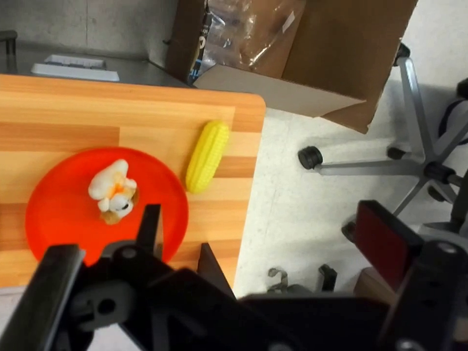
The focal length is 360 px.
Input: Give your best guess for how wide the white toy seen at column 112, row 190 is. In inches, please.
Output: It measures about 1.8 inches.
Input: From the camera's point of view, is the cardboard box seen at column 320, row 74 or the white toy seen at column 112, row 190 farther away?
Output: the cardboard box
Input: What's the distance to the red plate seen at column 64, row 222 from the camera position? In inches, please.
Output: The depth is 16.1 inches.
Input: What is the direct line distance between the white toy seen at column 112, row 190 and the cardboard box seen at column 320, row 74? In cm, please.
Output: That's roughly 67.5 centimeters.
